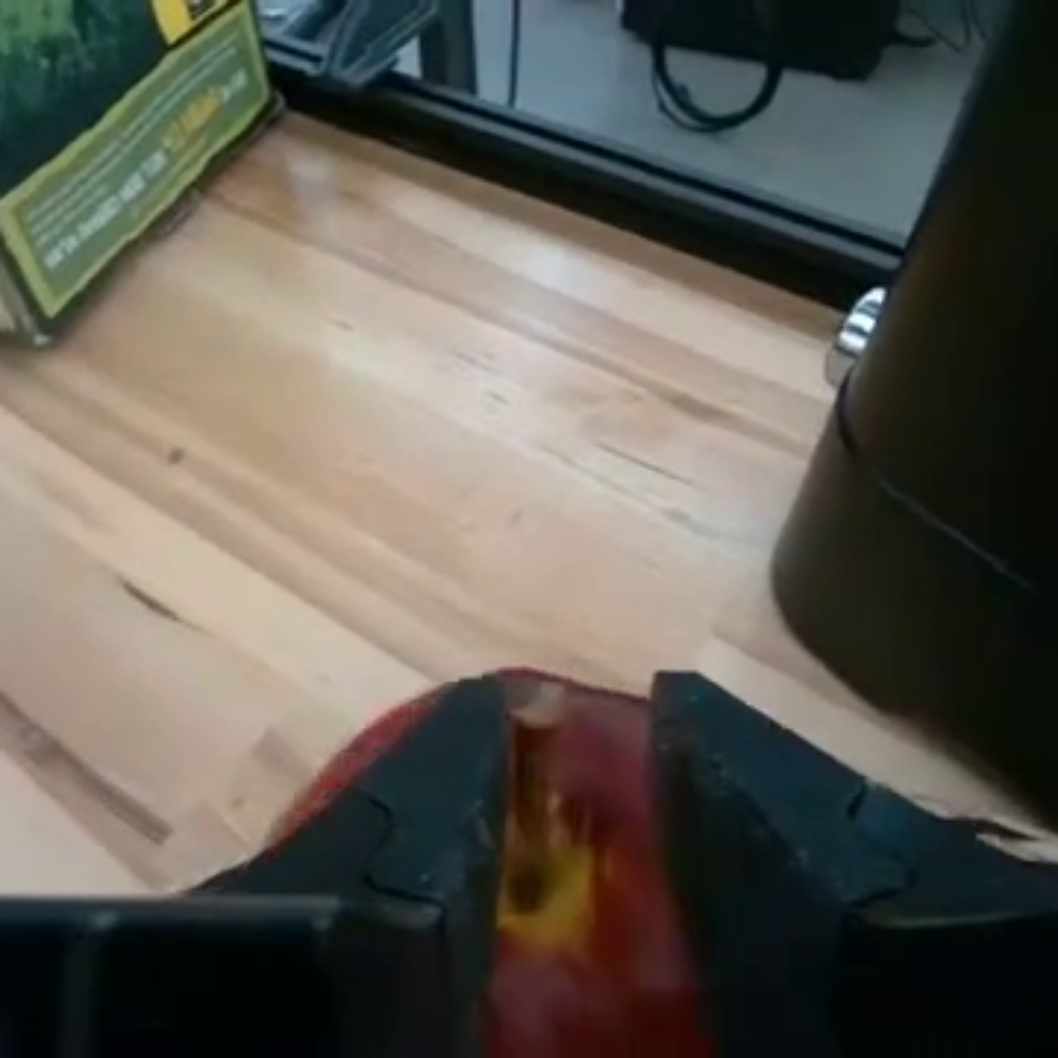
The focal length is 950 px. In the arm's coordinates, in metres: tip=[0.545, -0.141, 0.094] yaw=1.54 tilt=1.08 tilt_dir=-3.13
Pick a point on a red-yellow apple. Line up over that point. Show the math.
Red-yellow apple: at (551, 853)
Where the gripper would land: (590, 961)
Error right in the picture ≈ -0.005 m
Error up in the picture ≈ -0.017 m (measured in the arm's xy plane; from this camera angle, the point appears above the landing spot)
Picture right, in the arm's axes = (cos(yaw), sin(yaw)) = (cos(1.54), sin(1.54)) = (0.031, 1.000)
Picture up, in the arm's axes = (-sin(yaw), cos(yaw)) = (-1.000, 0.031)
Move = error right · picture right + error up · picture up = -0.005 · (0.031, 1.000) + (-0.017) · (-1.000, 0.031) = (0.017, -0.006) m
New position = tip + move = (0.545, -0.141) + (0.017, -0.006) = (0.562, -0.147) m
Distance to move = √(0.017² + (-0.006)²) = 0.018 m
Lined up before the move (within 0.02 m)? 0.018 < 0.02, so yes
